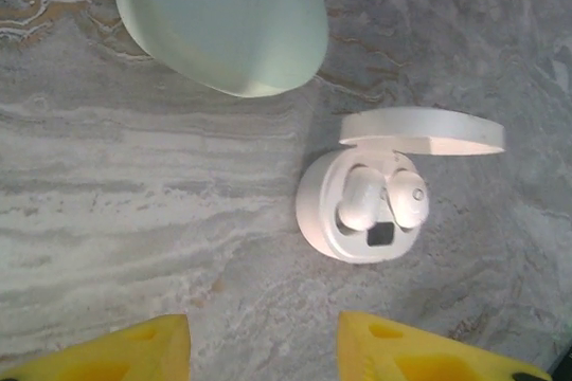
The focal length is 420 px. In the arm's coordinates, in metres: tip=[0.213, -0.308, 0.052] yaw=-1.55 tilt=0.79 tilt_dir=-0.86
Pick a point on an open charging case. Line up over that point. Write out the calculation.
Open charging case: at (319, 216)
Where the gripper would land: (182, 300)
Offset right in the picture ≈ 0.040 m
Offset up in the picture ≈ 0.024 m
Picture right, in the arm's axes = (cos(yaw), sin(yaw)) = (cos(-1.55), sin(-1.55)) = (0.021, -1.000)
Picture up, in the arm's axes = (-sin(yaw), cos(yaw)) = (1.000, 0.021)
Move = offset right × picture right + offset up × picture up = 0.040 × (0.021, -1.000) + 0.024 × (1.000, 0.021) = (0.025, -0.039) m
Target = tip + move = (0.213, -0.308) + (0.025, -0.039) = (0.238, -0.347) m
Length of the move = √(0.025² + (-0.039)²) = 0.046 m
Lined up before the move (within 0.02 m)? 0.046 ≥ 0.02, so no
